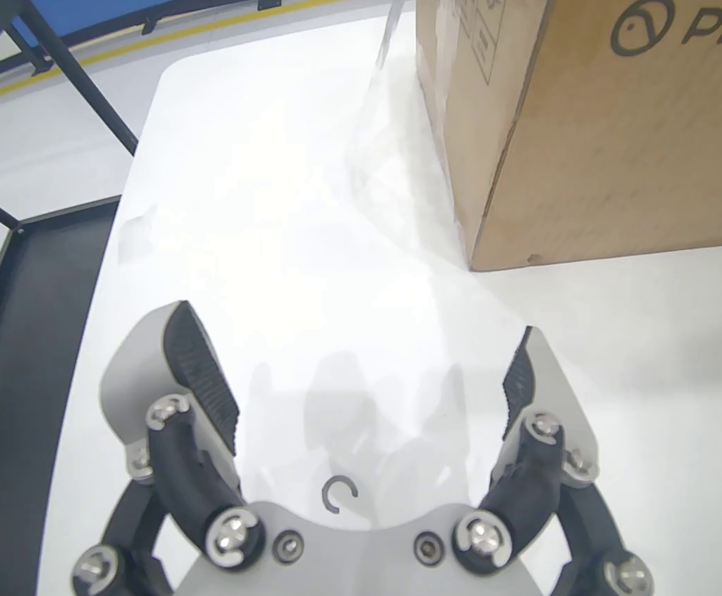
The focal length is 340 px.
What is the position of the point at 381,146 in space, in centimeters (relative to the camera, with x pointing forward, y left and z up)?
(28.4, -1.7, 12.6)

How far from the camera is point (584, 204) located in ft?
0.54

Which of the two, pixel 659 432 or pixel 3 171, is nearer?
pixel 659 432

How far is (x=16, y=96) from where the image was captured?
1.61 meters

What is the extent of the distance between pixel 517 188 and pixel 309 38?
352 millimetres

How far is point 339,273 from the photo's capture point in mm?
232

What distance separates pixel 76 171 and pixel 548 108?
66.12 inches

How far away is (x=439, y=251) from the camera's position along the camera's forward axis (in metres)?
0.23

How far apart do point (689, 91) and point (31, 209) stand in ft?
5.68

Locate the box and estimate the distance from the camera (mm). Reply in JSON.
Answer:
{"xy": [615, 104], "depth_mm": 118}

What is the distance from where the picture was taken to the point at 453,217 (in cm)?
24.3

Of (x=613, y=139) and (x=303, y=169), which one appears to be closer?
(x=613, y=139)

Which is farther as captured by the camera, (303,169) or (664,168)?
(303,169)

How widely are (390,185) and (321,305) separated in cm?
11.2

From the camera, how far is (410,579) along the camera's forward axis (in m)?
0.05

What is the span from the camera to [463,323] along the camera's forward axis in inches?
8.06

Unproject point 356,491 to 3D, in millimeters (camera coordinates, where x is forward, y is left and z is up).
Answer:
(166, 2, -99)

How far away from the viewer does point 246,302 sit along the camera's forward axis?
23.0cm
